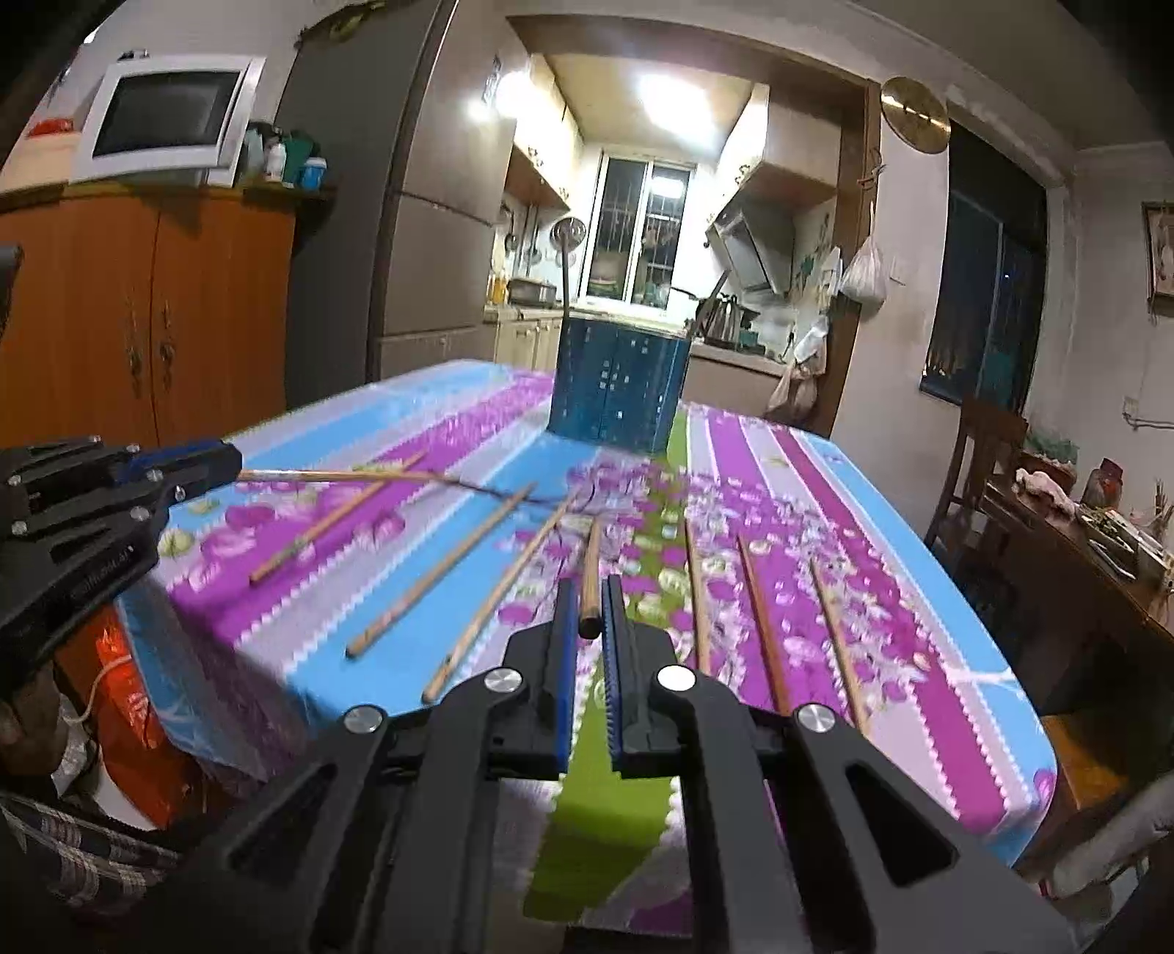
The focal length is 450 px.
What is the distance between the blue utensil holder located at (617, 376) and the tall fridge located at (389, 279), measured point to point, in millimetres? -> 734mm
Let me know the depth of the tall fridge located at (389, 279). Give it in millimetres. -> 894mm
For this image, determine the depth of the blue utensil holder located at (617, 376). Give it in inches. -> 19.3in
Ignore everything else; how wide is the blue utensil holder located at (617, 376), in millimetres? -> 146mm
